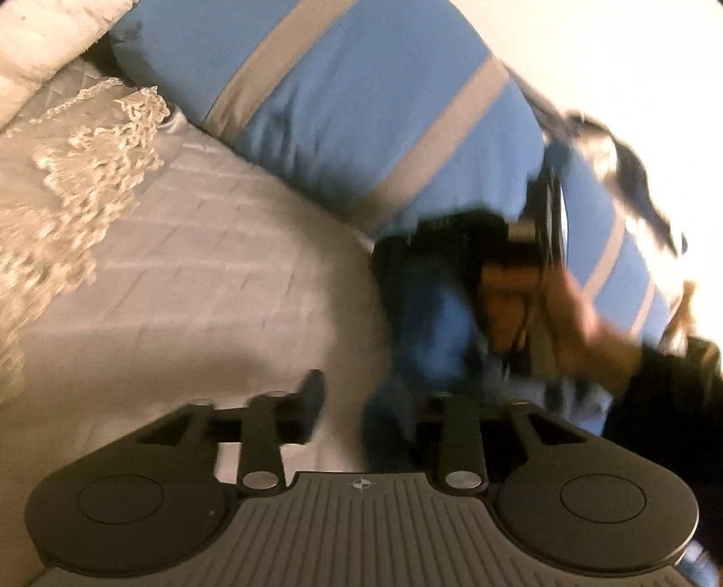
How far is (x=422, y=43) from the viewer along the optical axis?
1.034ft

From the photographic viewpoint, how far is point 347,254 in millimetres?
366

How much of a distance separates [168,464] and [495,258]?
0.28 m

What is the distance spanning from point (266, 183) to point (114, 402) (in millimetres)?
289

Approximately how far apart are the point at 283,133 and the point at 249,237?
0.14 m

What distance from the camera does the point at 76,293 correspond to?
0.13 m

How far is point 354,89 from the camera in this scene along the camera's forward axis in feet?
1.04

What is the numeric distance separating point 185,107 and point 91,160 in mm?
155

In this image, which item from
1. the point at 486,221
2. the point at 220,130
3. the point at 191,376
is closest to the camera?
the point at 191,376

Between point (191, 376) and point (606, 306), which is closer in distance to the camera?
point (191, 376)

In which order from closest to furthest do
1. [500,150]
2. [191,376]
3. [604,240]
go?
[191,376] → [500,150] → [604,240]

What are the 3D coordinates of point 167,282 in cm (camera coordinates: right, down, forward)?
(-11.6, -0.7, 18.1)

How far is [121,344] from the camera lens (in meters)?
0.13

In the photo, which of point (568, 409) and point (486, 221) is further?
point (568, 409)

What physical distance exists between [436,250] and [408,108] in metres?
0.17

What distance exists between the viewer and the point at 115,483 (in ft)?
0.16

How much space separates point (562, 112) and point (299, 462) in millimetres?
932

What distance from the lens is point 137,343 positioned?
0.464ft

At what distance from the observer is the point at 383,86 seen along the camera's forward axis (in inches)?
12.74

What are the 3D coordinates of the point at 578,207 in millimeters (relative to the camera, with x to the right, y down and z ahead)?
(373, -148, 484)

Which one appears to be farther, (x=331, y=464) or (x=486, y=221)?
(x=486, y=221)

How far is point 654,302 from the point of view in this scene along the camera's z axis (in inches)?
22.82

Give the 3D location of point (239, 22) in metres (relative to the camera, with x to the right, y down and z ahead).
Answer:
(-0.123, -0.274, 0.245)
